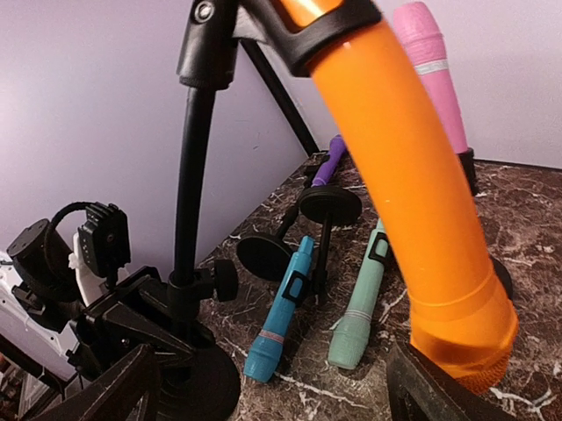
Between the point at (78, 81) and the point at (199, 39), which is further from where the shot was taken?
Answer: The point at (78, 81)
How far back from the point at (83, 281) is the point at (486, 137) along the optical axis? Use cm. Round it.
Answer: ~24cm
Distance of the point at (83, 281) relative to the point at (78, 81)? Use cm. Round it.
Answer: ~55cm
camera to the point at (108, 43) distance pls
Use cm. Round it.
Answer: ~55cm
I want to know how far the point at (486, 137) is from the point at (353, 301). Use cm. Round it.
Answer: ~40cm
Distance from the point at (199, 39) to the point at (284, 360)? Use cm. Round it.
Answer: ~41cm
